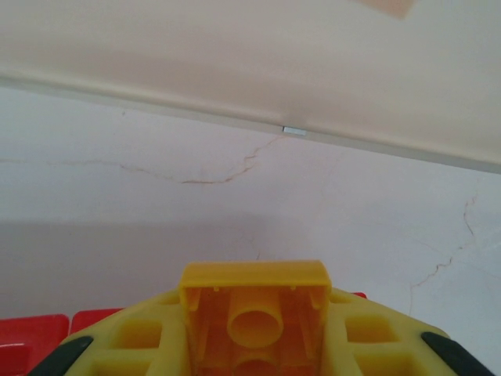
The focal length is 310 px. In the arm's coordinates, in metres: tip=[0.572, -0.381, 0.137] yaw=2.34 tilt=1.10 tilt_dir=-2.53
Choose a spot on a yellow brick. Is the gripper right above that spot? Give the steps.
Yellow brick: pixel (254, 301)
Going straight down, the gripper lands at: (256, 302)
Error right in the picture ~ -0.008 m
Error up in the picture ~ -0.006 m
Picture right, in the arm's axes = (cos(yaw), sin(yaw)) = (cos(2.34), sin(2.34)) = (-0.696, 0.718)
Picture up, in the arm's axes = (-sin(yaw), cos(yaw)) = (-0.718, -0.696)
Move = error right * picture right + error up * picture up = -0.008 * (-0.696, 0.718) + (-0.006) * (-0.718, -0.696) = (0.010, -0.002) m
Goal = tip + move = (0.572, -0.381) + (0.010, -0.002) = (0.582, -0.383) m
Distance to move = sqrt(0.010**2 + (-0.002)**2) = 0.010 m
Lined up (within 0.02 m)? 0.010 < 0.02, so yes
